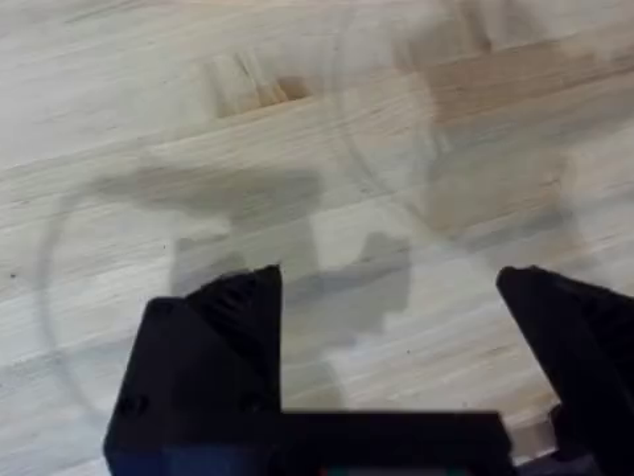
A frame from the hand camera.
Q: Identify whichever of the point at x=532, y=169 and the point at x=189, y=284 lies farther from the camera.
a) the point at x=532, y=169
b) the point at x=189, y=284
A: a)
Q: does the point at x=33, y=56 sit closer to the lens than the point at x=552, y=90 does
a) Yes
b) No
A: a)
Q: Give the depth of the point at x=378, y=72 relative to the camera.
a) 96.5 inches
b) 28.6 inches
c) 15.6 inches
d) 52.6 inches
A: c)
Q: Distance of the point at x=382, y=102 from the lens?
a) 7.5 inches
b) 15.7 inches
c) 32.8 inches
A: b)
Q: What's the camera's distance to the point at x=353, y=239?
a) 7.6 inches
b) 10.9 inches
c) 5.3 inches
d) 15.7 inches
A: d)
